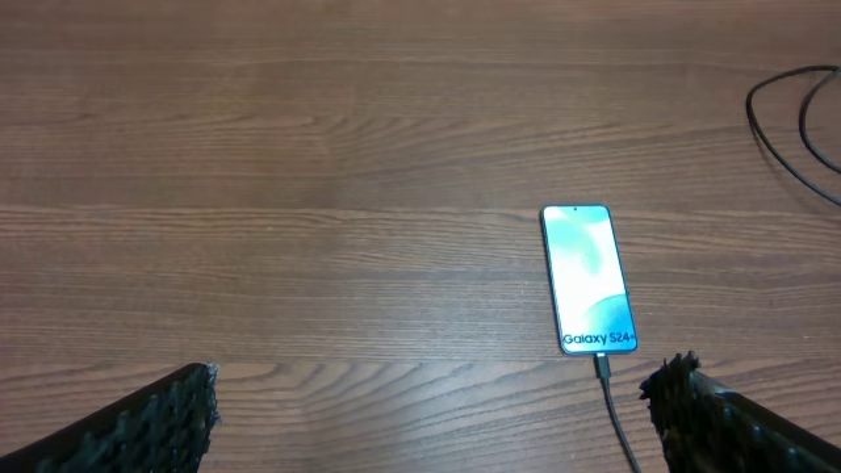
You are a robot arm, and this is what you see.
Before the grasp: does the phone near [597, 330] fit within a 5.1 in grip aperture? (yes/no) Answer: Yes
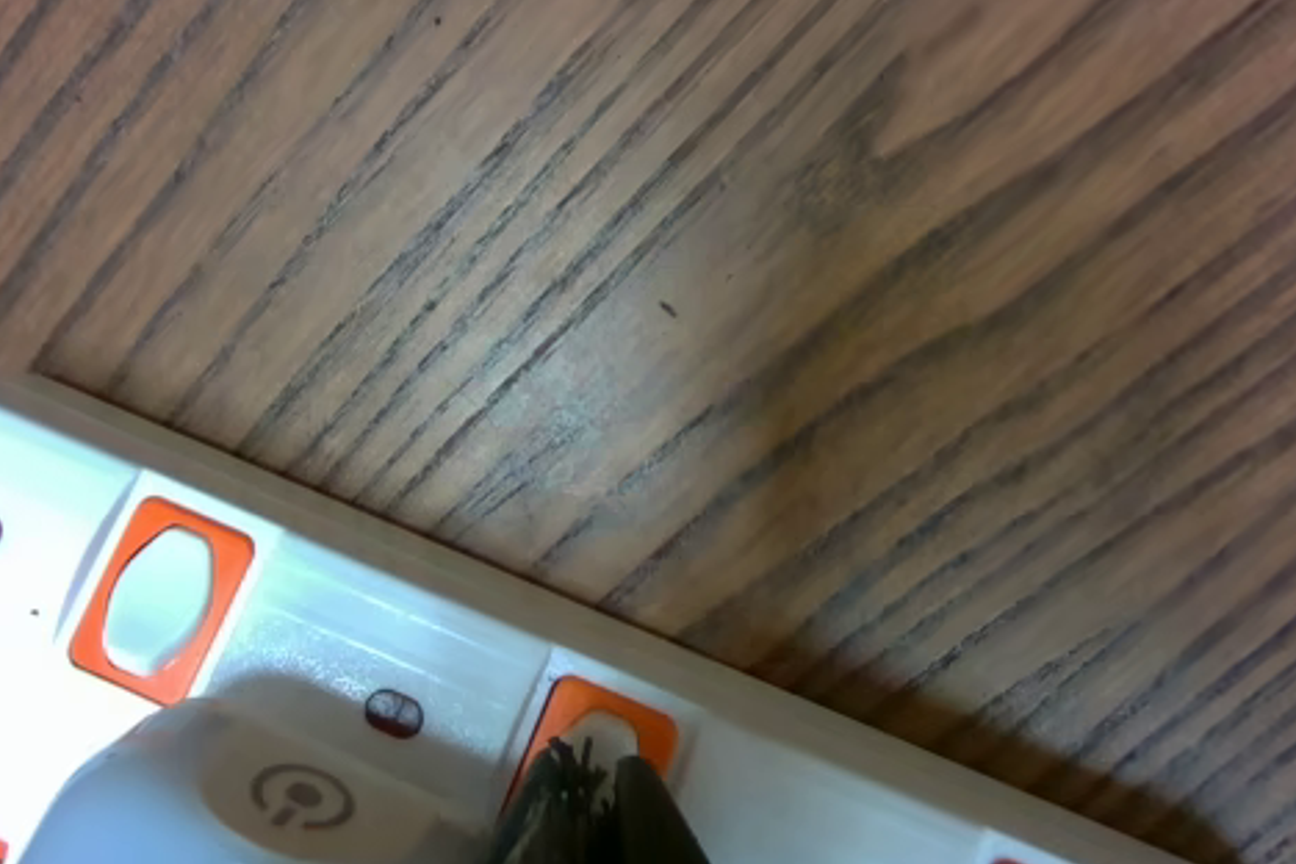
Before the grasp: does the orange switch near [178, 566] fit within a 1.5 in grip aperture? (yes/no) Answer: Yes
